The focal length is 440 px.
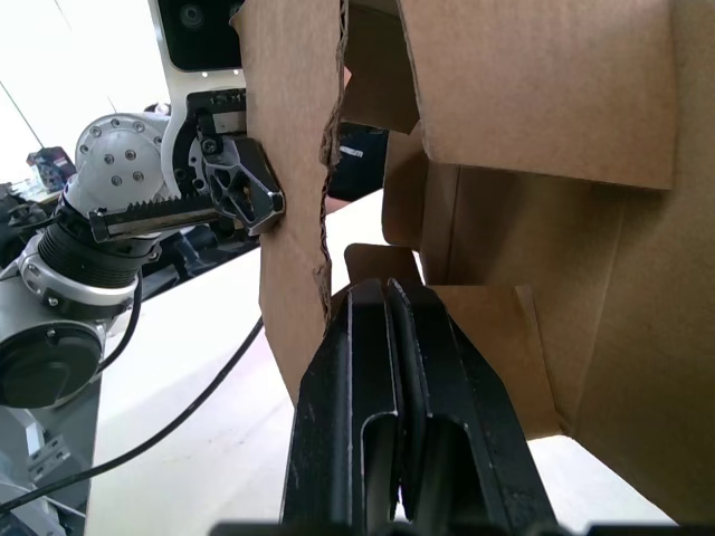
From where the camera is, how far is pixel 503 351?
10.8 centimetres

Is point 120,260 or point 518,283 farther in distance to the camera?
point 120,260

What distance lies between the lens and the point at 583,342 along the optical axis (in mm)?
93

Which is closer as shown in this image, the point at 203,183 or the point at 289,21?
the point at 289,21

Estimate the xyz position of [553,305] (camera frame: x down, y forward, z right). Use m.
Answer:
(0.009, 0.102, 0.046)

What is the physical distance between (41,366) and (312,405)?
0.833ft

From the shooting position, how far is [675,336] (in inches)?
2.85

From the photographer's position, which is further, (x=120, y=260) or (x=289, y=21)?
(x=120, y=260)

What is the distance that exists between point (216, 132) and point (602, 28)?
130mm

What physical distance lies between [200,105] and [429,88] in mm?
120

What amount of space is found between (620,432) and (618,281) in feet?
0.100

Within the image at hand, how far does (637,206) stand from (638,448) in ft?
0.152

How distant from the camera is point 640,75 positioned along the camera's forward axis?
69 millimetres

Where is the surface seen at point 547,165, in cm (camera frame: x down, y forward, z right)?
(-1.6, 6.9, 3.0)

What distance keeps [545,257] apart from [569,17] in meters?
0.053

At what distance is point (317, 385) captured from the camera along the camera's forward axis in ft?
0.215

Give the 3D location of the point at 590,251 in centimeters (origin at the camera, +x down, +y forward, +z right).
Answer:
(-0.3, 8.9, 4.8)

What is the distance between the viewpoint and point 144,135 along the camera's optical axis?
0.734ft

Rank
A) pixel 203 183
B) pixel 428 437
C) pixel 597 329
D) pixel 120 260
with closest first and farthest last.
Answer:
pixel 428 437 → pixel 597 329 → pixel 203 183 → pixel 120 260

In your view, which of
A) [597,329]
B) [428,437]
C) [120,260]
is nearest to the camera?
[428,437]

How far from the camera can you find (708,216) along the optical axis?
67 mm

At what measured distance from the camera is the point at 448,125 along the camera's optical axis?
0.069m

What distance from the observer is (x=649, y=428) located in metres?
0.080
